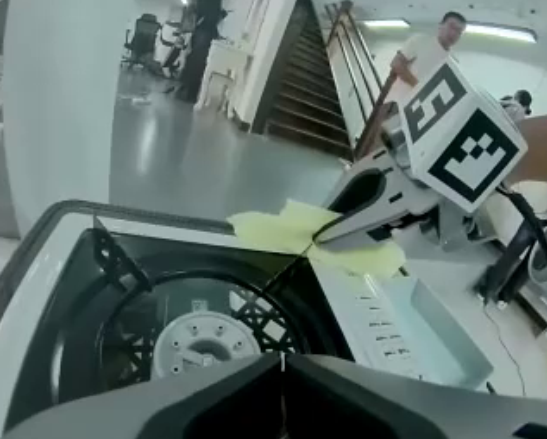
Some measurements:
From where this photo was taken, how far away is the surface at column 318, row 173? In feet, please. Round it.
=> approximately 8 feet
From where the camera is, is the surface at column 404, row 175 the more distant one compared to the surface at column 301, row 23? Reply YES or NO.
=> NO
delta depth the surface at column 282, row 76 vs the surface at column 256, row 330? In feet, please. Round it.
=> approximately 7 feet
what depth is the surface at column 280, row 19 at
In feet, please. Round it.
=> approximately 7 feet
